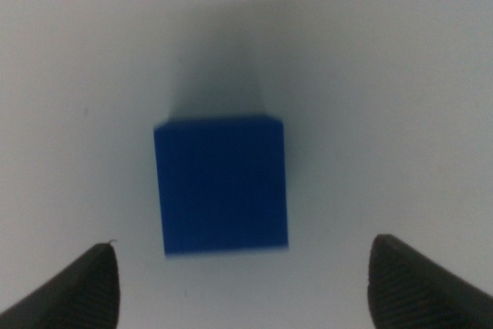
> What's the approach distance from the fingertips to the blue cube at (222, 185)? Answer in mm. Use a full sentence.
For the fingertips to be even with the blue cube at (222, 185), the arm must advance 48 mm.
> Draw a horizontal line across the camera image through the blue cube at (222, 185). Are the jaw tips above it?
No.
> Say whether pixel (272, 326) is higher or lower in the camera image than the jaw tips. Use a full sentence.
Pixel (272, 326) is lower in the camera image.
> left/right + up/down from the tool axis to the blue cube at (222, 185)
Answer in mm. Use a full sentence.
The alignment correction needed for the blue cube at (222, 185) in the gripper's frame is 6 mm to the left and 6 mm up.
